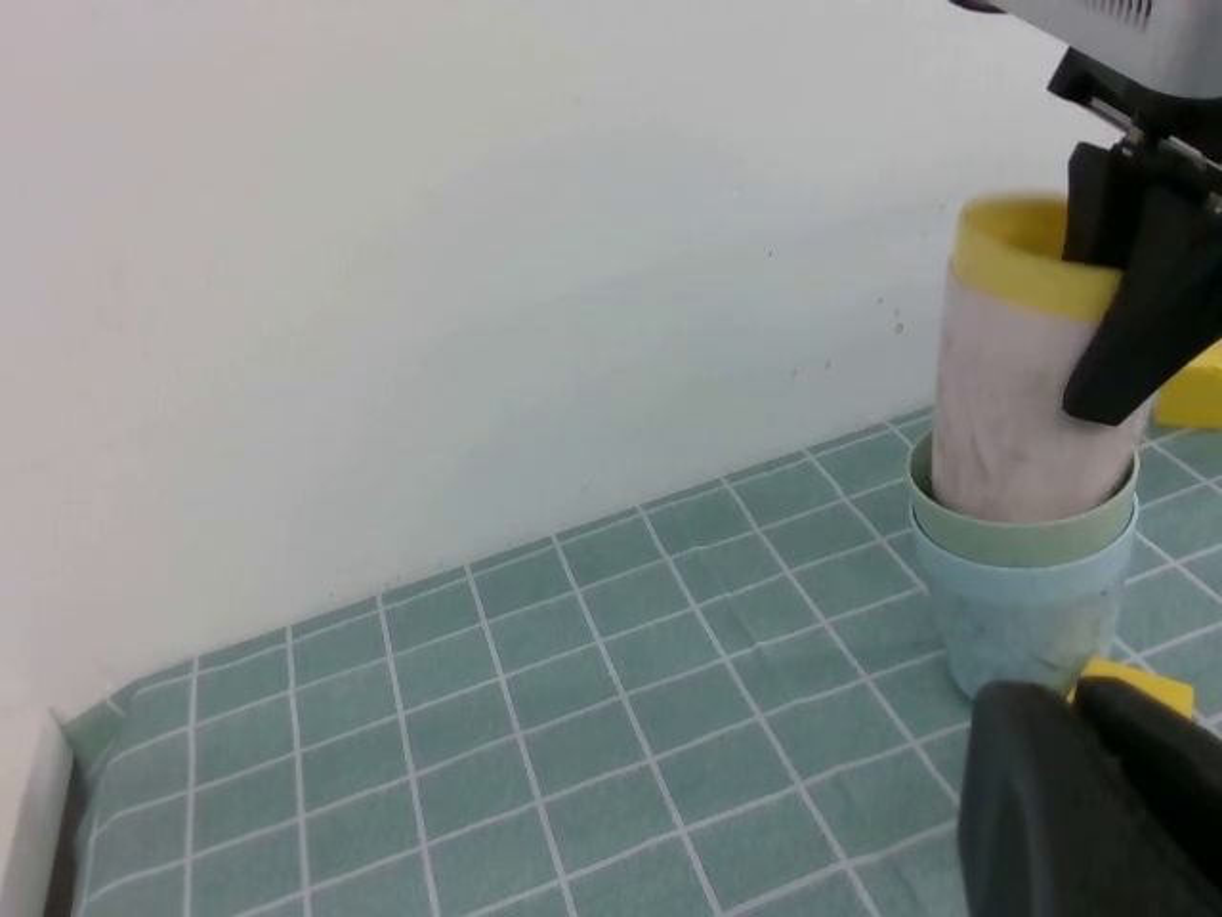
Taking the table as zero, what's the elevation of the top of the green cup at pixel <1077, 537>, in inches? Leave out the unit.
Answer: 4.0
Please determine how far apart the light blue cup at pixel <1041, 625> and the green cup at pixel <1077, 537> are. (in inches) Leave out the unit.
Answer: 1.6
